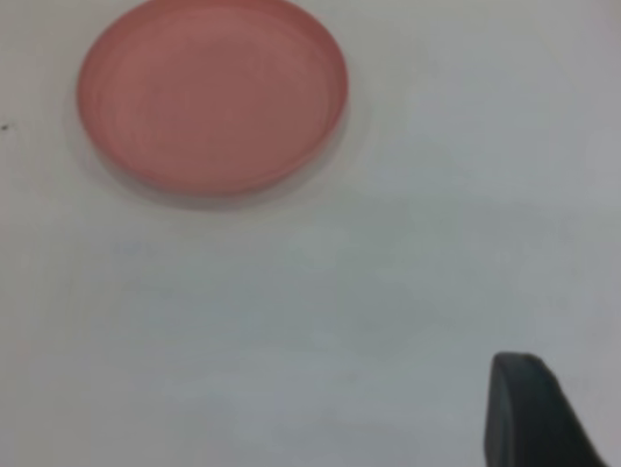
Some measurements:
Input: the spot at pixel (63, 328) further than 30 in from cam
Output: no
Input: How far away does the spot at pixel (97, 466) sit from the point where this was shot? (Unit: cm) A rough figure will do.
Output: 41 cm
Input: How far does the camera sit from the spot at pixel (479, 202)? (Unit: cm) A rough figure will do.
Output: 51 cm
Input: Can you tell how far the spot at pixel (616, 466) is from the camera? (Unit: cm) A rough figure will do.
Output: 42 cm
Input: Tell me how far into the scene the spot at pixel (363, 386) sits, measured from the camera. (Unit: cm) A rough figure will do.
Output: 44 cm
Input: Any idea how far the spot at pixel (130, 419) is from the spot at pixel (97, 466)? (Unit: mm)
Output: 31 mm
